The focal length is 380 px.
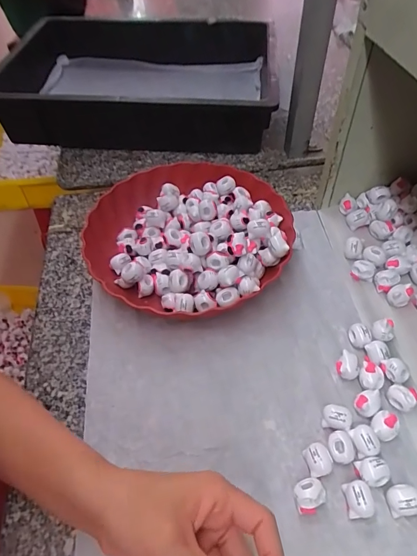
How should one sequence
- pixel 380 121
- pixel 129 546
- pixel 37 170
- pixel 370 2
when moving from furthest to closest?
pixel 37 170
pixel 380 121
pixel 370 2
pixel 129 546

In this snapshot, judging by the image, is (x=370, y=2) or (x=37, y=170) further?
(x=37, y=170)

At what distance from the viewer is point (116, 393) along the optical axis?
0.379 meters

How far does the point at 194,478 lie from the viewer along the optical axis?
24.8cm

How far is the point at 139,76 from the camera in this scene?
32.67 inches

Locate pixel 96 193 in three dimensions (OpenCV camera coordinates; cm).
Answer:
(-16.8, -12.7, 57.6)

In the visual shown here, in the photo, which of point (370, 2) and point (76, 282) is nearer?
point (370, 2)

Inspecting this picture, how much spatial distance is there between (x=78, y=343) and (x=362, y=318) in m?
0.311

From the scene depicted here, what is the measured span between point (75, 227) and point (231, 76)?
1.659ft

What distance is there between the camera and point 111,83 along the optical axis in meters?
0.852

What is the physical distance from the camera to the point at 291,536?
0.303 m

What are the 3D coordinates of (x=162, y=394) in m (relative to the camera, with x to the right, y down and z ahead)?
(-0.044, 0.112, 0.369)

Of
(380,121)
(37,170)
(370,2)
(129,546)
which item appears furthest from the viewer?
(37,170)

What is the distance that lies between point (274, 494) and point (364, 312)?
0.689 ft

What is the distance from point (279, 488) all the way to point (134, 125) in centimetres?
66.0

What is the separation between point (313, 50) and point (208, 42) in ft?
1.088

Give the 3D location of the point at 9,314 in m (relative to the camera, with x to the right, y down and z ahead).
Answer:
(-0.622, 0.115, 1.197)

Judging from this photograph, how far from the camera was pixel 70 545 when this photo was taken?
1.003ft

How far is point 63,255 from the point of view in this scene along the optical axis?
49.8cm

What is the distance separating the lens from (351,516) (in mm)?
306

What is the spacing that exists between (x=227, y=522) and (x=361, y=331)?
0.235 meters

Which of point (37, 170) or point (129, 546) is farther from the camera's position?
point (37, 170)

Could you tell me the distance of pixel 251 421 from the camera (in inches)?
14.07
